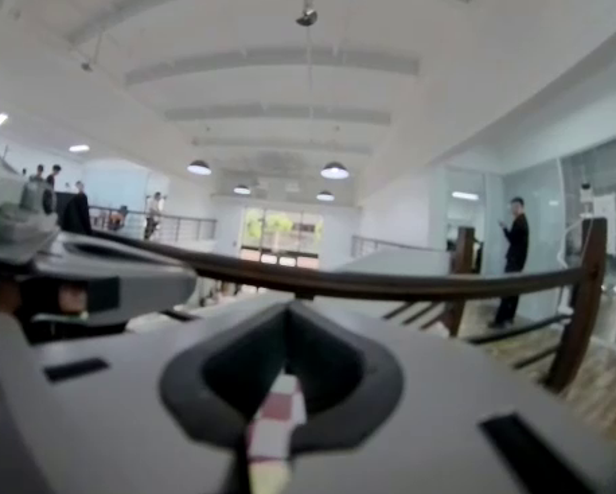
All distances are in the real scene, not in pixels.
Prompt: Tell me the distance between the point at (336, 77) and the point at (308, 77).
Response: 0.47 meters

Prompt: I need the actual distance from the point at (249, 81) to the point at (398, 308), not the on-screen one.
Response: 4.03 meters

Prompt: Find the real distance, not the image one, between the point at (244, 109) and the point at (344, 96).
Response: 2.14 meters

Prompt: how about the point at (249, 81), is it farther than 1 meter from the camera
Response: yes

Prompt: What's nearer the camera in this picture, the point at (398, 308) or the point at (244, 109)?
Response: the point at (398, 308)

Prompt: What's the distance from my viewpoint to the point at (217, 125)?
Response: 4.04 meters

